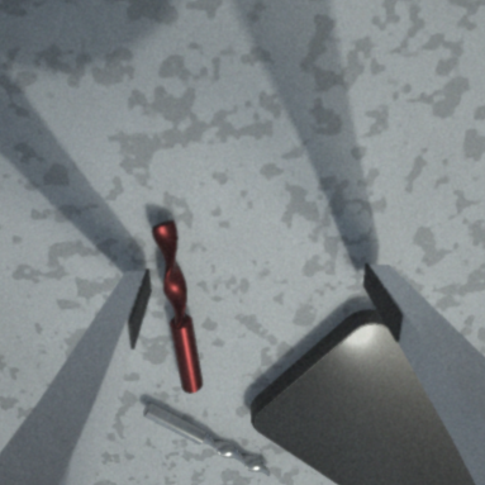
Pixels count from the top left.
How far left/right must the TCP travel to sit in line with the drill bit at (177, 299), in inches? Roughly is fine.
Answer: 1in left.
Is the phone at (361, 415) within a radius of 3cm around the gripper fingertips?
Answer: no
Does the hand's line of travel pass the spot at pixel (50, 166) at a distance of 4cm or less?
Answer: no
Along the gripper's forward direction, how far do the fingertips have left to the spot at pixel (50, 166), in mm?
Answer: About 5mm, forward only.
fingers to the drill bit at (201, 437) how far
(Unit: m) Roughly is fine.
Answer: About 0.08m from the drill bit at (201, 437).
